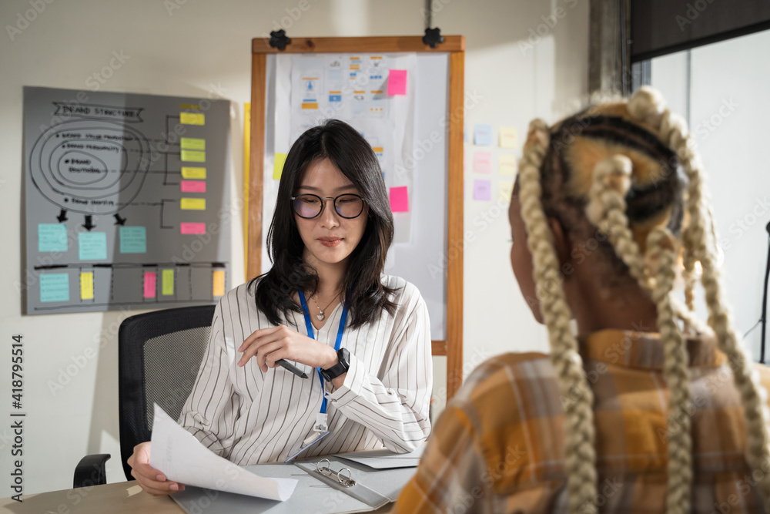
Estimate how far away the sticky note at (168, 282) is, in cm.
260.9
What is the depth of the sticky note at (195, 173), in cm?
263.1
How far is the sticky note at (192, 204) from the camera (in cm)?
263.7
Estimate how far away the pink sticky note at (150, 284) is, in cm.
258.6
